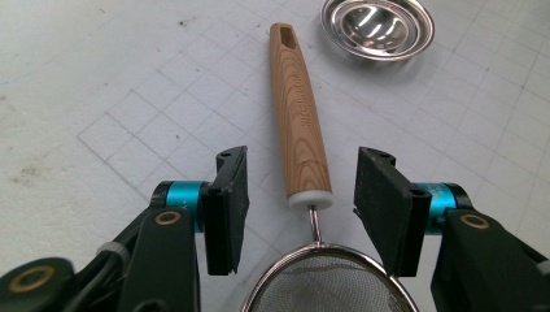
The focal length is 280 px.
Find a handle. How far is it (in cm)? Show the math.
Position in the image: (300, 138)
Endpoints: (276, 120), (317, 113)
Size in the image = sqrt((317 - 276)^2 + (120 - 113)^2) = 42 px
Actual size ≈ 2.1 cm
Distance from the camera = focal length * actual size / size in the image = 280 * 2.1 / 42 = 14.0 cm
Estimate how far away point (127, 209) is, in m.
0.138
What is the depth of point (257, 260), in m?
0.131
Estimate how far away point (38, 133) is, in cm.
15.3
